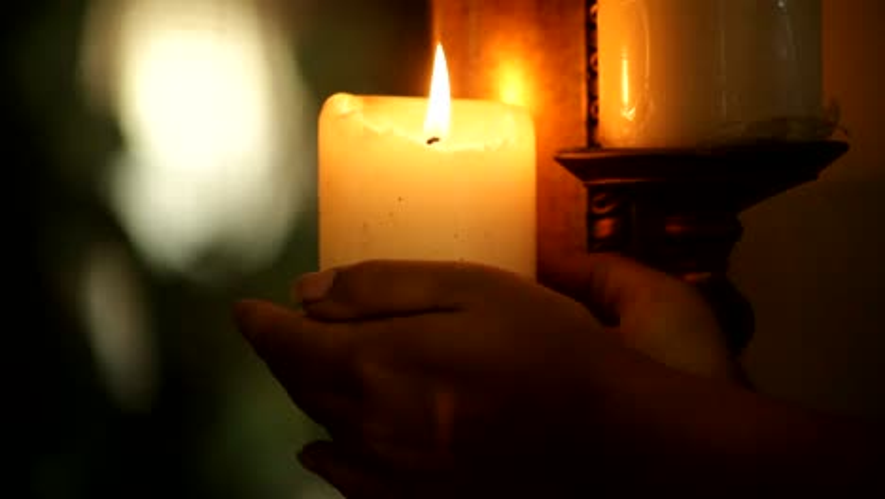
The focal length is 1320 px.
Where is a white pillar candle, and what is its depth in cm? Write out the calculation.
Position in the image: (426, 180)
Edge pixels: (320, 169), (534, 193)
Size in pixels = √((534 - 320)² + (193 - 169)²) = 215 px
Actual size ≈ 7.0 cm
Depth = focal length × actual size / size in pixels = 1320 × 7.0 / 215 = 43.0 cm
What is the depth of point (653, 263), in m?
0.482
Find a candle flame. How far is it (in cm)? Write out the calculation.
Position in the image: (439, 99)
Edge pixels: (435, 140), (441, 44)
Size in pixels = √((441 - 435)² + (140 - 44)²) = 96 px
Actual size ≈ 3.2 cm
Depth = focal length × actual size / size in pixels = 1320 × 3.2 / 96 = 44.0 cm
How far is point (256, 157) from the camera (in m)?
0.536
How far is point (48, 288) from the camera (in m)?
0.510
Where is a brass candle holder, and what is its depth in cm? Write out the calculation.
Position in the image: (689, 208)
Edge pixels: (587, 212), (844, 152)
Size in pixels = √((844 - 587)² + (212 - 152)²) = 264 px
Actual size ≈ 9.0 cm
Depth = focal length × actual size / size in pixels = 1320 × 9.0 / 264 = 45.0 cm
